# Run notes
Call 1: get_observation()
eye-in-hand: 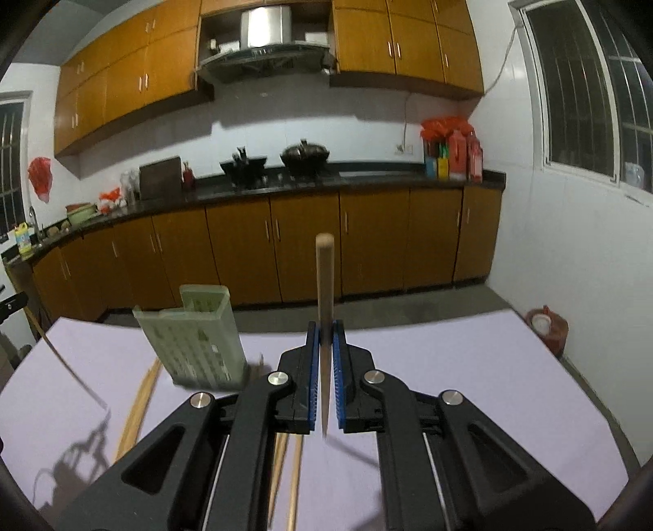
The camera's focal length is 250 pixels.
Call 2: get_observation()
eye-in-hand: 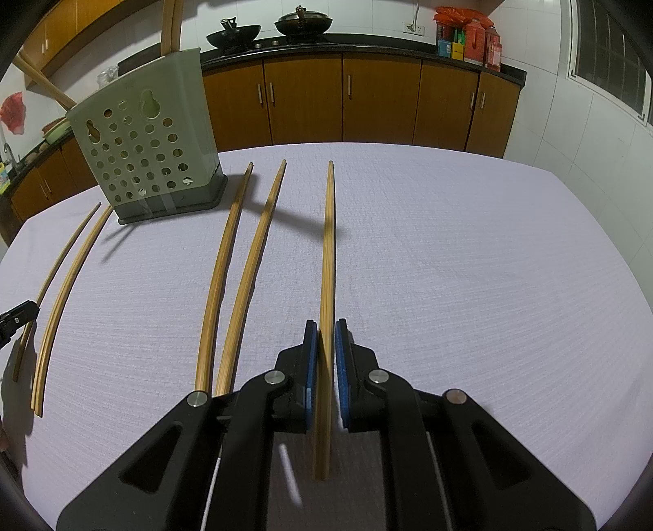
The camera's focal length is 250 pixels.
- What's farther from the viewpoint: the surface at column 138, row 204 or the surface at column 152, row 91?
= surface at column 138, row 204
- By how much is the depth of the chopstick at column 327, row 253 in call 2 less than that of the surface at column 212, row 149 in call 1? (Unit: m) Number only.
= 1.51
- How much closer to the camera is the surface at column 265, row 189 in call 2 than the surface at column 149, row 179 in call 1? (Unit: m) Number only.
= 1.40
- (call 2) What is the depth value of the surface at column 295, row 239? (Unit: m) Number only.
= 0.19
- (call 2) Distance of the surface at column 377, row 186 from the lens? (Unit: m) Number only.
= 0.23
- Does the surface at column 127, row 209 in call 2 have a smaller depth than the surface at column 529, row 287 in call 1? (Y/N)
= Y
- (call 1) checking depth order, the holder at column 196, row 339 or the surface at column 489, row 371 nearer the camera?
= holder at column 196, row 339
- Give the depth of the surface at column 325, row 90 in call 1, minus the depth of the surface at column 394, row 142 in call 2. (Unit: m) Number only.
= 0.28
